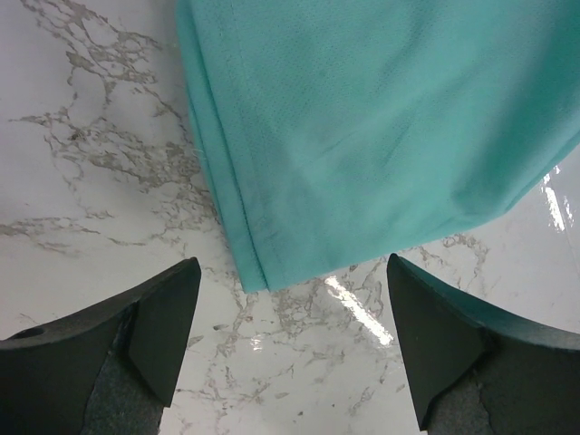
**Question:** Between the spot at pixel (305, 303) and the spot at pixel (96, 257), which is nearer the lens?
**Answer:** spot at pixel (96, 257)

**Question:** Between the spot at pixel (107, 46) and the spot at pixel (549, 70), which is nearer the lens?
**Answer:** spot at pixel (107, 46)

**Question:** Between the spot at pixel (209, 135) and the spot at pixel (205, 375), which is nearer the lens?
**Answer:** spot at pixel (209, 135)

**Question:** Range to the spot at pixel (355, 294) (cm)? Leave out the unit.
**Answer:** 23.3

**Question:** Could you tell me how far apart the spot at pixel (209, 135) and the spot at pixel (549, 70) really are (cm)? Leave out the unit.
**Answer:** 15.8

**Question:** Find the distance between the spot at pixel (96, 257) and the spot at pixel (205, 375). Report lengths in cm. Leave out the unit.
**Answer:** 11.5

